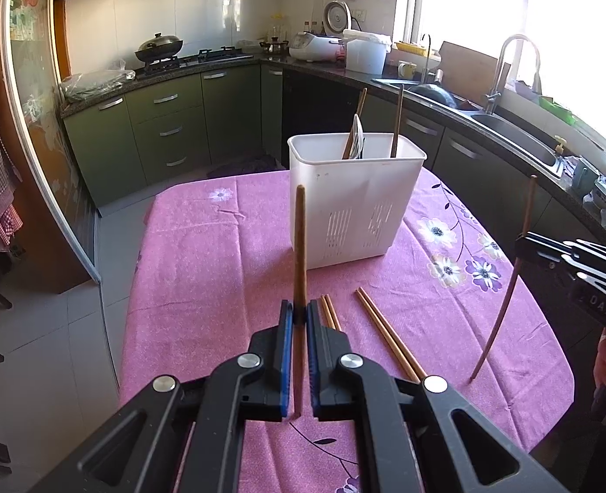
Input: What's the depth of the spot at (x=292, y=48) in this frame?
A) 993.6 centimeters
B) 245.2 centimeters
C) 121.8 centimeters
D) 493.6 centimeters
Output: C
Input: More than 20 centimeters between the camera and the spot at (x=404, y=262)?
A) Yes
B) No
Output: A
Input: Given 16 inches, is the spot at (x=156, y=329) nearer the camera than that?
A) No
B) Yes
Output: B
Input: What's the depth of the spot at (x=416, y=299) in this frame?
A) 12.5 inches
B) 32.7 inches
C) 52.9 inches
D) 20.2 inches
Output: A
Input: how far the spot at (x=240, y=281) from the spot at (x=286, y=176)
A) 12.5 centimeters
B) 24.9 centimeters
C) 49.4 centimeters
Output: B
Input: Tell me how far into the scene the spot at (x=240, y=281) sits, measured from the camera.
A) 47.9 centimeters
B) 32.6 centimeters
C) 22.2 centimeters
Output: B
